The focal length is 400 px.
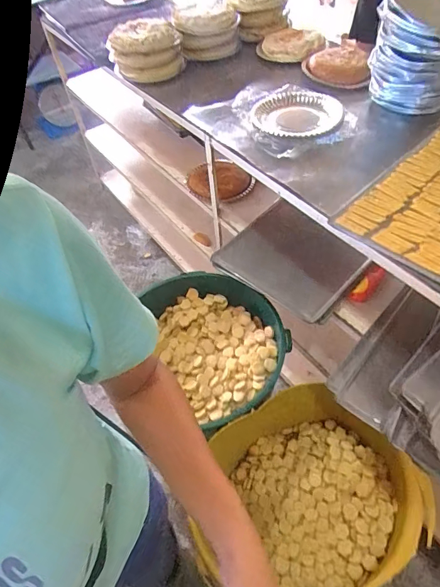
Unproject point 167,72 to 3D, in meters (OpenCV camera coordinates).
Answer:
(-0.160, -0.672, 1.204)

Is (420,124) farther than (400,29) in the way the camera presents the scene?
Yes

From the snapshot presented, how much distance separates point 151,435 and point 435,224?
0.63 metres

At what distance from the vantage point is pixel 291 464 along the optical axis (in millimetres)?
999

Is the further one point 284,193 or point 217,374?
point 217,374

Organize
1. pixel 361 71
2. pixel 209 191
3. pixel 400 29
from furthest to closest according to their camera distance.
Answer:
pixel 209 191
pixel 361 71
pixel 400 29

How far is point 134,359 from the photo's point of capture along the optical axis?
13.52 inches

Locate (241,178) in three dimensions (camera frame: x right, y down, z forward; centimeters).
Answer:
(6.7, -36.5, 125.4)

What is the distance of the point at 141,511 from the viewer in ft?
1.63

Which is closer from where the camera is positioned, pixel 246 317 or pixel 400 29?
pixel 400 29

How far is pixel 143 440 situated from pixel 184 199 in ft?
4.12

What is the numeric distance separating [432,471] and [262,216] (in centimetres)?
79.2

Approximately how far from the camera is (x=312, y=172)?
86.2cm

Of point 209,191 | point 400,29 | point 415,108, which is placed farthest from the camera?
point 209,191

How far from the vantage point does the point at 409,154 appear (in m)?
0.86

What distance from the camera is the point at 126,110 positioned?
1.65 metres

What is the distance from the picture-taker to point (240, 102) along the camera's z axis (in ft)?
3.35

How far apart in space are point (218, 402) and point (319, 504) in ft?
1.08

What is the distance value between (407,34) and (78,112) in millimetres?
1687

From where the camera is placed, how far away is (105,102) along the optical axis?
1.69m

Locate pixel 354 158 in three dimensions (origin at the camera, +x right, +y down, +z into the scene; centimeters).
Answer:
(30.4, -30.7, 89.7)

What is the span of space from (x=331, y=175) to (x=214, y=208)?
443 millimetres

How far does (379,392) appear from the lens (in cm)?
79.0
